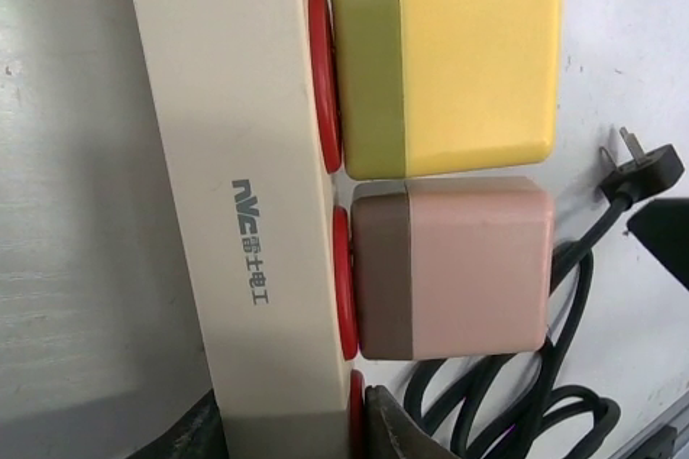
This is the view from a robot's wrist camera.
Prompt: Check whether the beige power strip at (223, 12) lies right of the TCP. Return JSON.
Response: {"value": false}

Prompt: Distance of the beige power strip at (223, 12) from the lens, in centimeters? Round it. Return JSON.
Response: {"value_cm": 9}

